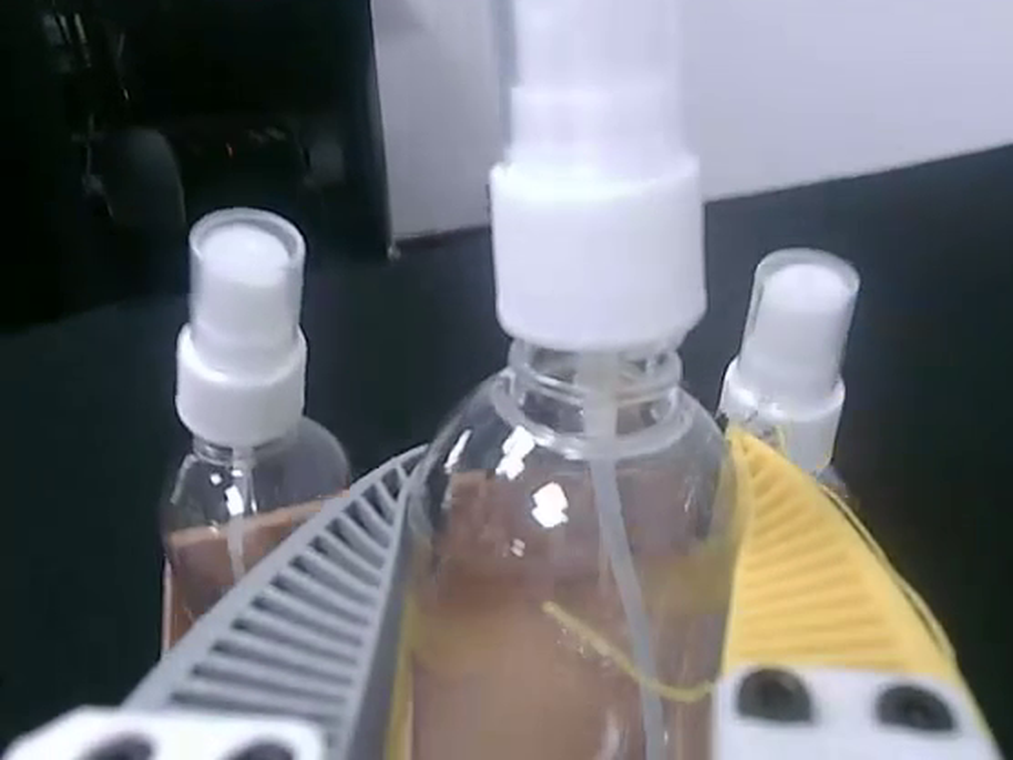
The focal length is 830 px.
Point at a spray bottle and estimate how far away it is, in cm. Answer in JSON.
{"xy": [784, 394], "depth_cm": 14.2}
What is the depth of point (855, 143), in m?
0.926
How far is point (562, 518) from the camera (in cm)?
9.5
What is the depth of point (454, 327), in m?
0.408
